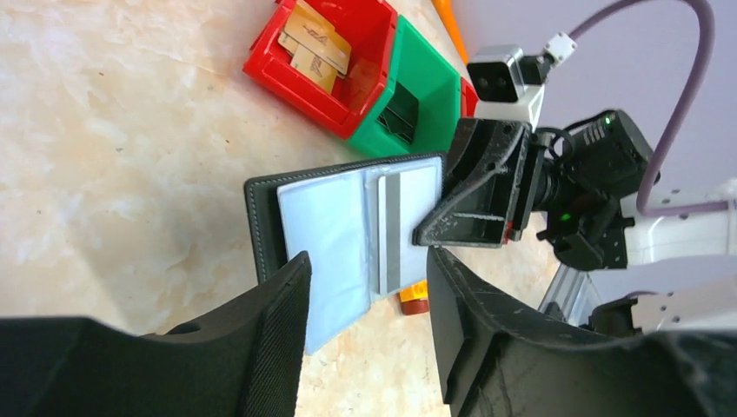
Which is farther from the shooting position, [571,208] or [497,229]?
[571,208]

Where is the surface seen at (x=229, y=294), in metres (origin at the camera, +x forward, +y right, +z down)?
(0.286, -0.111, 0.065)

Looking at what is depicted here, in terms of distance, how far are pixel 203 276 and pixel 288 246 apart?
0.376 ft

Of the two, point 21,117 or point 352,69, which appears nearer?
point 21,117

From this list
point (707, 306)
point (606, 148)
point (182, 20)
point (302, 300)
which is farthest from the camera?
point (707, 306)

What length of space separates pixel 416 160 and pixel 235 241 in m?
0.160

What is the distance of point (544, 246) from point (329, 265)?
60.2 centimetres

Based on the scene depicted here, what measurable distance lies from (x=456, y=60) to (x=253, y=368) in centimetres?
75.7

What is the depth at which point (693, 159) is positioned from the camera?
0.634m

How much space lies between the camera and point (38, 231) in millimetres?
221

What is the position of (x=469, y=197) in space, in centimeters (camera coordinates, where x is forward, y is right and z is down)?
(28.9, 7.3, -0.8)

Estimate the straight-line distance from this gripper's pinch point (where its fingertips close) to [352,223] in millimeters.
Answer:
83

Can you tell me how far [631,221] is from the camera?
34.4 cm

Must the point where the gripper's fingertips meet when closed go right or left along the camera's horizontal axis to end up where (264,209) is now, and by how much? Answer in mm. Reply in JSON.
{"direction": "left", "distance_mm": 57}

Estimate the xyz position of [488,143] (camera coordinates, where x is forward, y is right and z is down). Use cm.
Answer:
(29.5, 9.0, -5.1)

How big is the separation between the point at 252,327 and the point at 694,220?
1.320 feet

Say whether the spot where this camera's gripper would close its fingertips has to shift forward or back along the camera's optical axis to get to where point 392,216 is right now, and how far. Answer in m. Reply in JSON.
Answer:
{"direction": "forward", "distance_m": 0.101}

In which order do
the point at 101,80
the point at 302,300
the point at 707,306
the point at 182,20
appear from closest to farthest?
the point at 302,300
the point at 101,80
the point at 182,20
the point at 707,306

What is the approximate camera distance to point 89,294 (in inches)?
8.96

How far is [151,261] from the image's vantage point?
10.11 inches

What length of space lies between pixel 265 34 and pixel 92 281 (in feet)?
0.763

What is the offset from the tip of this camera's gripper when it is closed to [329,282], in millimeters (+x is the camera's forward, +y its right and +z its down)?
(76, -27, 25)

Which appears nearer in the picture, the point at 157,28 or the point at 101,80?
the point at 101,80

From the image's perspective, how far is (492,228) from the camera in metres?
0.303

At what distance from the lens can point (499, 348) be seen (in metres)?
0.066

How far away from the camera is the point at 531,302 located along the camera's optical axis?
1.977ft

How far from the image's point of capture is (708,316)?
1.304 ft
